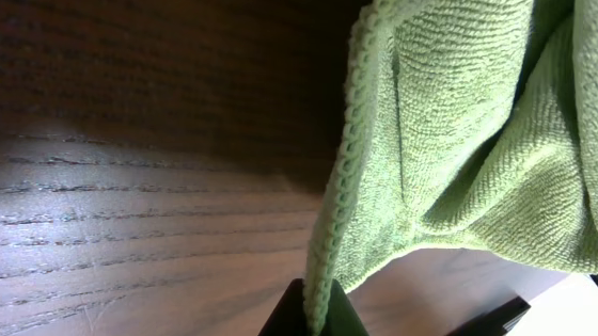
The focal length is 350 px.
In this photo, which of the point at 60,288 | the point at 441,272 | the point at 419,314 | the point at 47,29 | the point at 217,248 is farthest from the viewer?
the point at 419,314

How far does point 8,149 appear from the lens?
2.73 inches

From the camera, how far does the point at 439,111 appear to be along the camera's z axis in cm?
9.7

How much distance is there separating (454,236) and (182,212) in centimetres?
10.6

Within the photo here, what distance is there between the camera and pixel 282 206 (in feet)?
0.395

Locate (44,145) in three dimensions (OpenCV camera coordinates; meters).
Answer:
(-0.052, -0.005, 0.072)

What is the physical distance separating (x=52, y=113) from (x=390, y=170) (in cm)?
8.9

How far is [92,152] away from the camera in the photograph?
0.256ft

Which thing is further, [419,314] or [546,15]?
[419,314]

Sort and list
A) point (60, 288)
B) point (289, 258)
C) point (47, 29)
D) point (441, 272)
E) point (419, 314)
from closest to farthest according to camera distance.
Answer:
point (47, 29), point (60, 288), point (289, 258), point (441, 272), point (419, 314)

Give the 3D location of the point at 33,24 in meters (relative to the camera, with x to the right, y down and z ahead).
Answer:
(-0.045, -0.025, 0.061)

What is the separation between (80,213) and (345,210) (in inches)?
2.48

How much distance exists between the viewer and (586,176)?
0.103 meters

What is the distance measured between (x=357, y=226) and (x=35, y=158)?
0.291 ft

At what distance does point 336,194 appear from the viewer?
76 mm

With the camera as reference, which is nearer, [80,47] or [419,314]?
[80,47]

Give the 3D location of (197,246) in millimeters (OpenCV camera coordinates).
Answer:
(-32, 25, 110)

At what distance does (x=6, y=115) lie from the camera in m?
0.066

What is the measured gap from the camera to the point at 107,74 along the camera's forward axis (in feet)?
0.232

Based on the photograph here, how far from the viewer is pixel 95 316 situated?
10.5 cm

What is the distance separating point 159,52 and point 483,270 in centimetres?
32.8

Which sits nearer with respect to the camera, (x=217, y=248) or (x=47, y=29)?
(x=47, y=29)

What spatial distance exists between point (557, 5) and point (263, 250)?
119 mm
